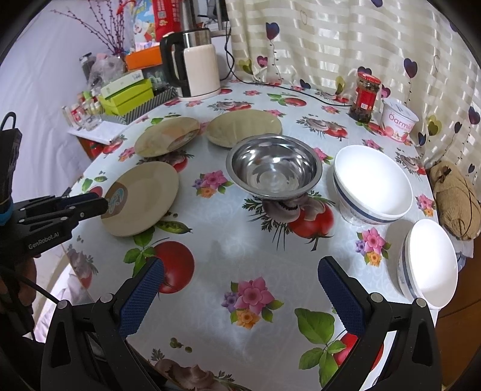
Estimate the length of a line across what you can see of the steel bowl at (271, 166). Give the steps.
True size ≈ 12.6 cm
Edge pixels: (226, 162), (322, 172)
Size in the image = √((322 - 226)² + (172 - 162)²) = 97 px
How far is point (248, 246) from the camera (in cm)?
21.0
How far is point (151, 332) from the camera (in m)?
0.151
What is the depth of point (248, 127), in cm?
35.3
